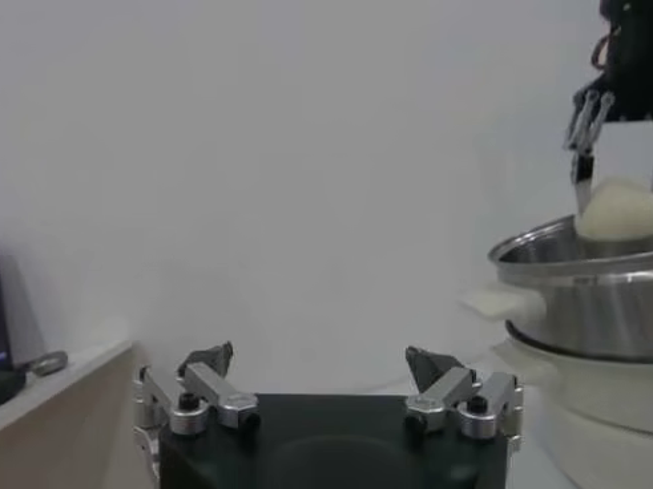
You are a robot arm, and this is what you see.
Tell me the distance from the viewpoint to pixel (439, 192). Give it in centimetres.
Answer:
72.2 cm
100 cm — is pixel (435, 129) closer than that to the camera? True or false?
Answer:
true
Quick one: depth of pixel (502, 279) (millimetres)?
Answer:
409 mm
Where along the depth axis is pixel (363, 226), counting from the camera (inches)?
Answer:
28.7 in
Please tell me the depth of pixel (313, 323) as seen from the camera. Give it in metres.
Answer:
0.748 m
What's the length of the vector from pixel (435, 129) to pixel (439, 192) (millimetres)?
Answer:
100 mm
